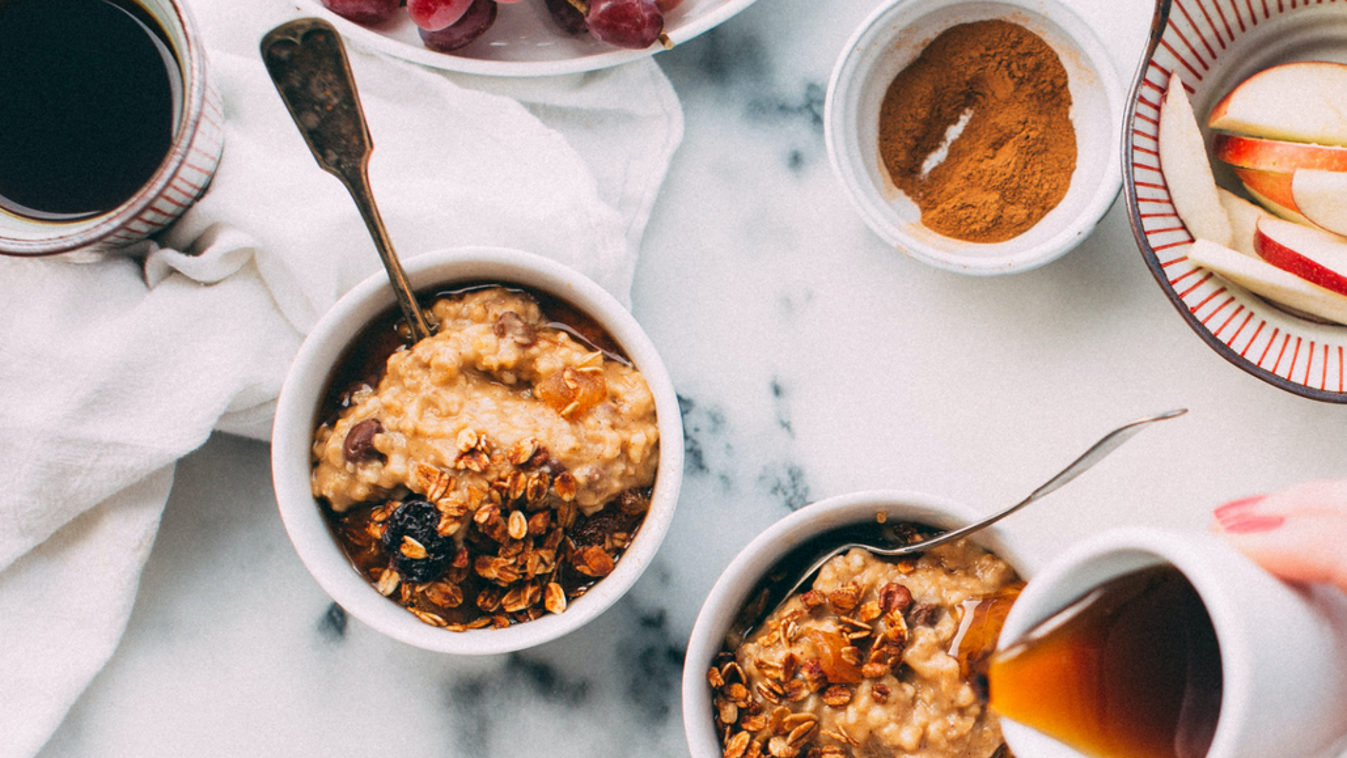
Planning a pinch grasp on the bowl of oatmeal located at <477, 453>: how wide is it in centimeters? Just the number.

10.3

Between the metal spoon located at <881, 536> and the bowl of oatmeal located at <477, 453>, what's the distance in centimeters? Just the number.

10.5

